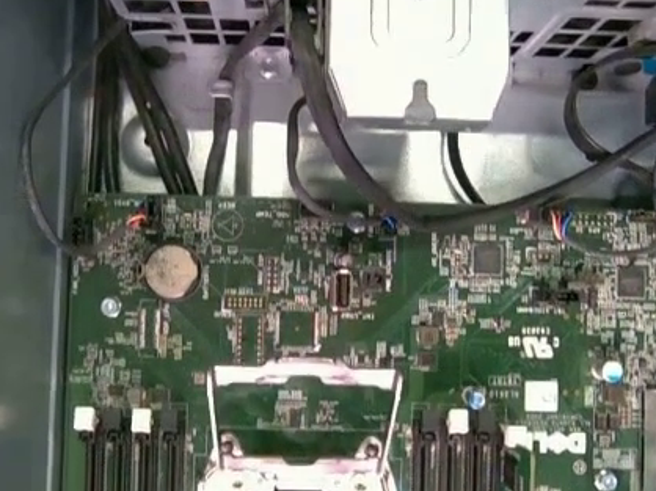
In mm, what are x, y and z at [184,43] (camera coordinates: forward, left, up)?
(253, 58, 82)

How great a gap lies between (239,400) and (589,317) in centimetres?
14.2

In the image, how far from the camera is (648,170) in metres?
0.260

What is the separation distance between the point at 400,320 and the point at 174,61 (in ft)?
0.476

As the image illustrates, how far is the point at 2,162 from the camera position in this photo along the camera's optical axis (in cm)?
18.8

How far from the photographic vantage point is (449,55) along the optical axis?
0.169 metres

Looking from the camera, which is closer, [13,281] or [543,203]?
[13,281]

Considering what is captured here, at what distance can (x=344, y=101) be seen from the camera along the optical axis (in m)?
0.166

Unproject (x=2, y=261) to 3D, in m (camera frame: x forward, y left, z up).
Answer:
(0.189, 0.101, -0.005)

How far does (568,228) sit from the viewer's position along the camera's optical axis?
25.2 cm

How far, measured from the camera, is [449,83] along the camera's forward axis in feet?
0.552

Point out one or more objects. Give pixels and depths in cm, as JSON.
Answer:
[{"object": "load plate", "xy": [303, 407], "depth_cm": 23.9}]

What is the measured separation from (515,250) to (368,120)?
0.109 m

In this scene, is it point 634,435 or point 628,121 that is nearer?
point 634,435

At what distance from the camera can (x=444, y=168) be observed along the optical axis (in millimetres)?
264

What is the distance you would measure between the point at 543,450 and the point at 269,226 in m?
0.140

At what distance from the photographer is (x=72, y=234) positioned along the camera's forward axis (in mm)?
234
